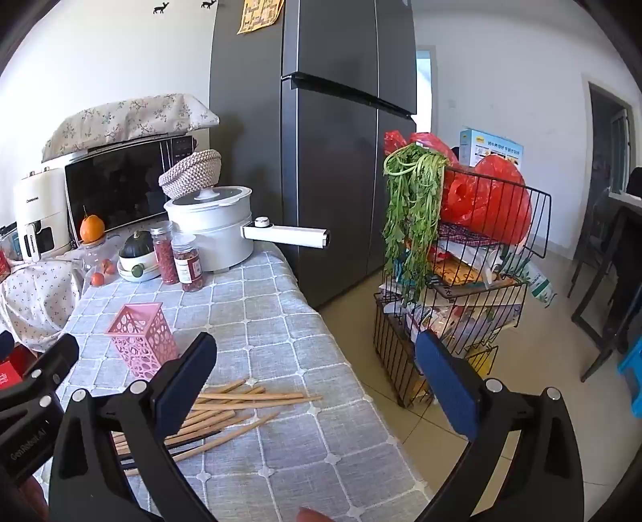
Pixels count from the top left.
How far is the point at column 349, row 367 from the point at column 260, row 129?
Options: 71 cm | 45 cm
71 cm
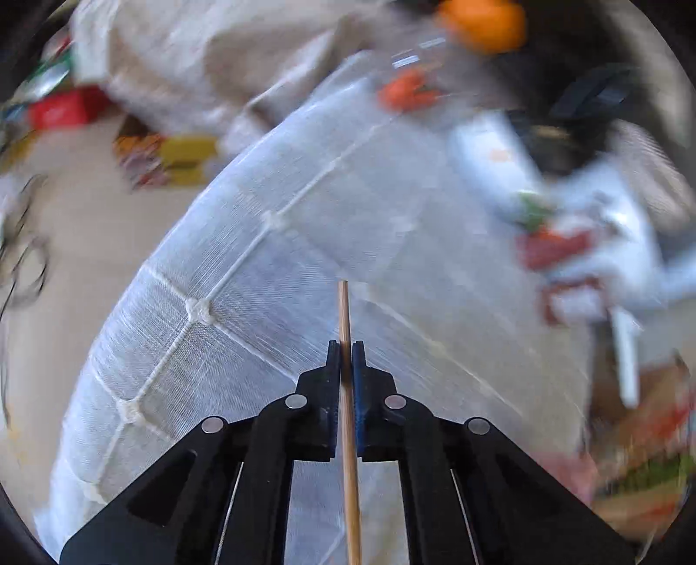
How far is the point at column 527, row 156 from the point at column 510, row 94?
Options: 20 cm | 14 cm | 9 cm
20 cm
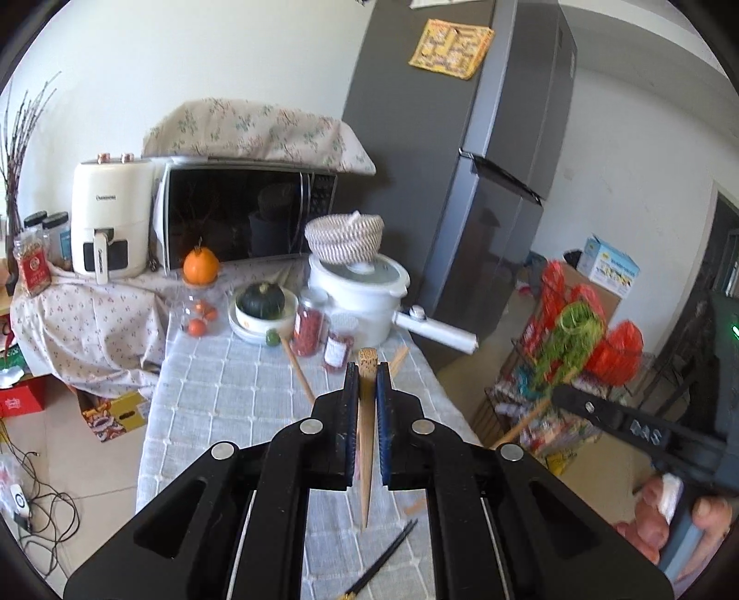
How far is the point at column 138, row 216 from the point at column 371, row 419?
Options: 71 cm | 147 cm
71 cm
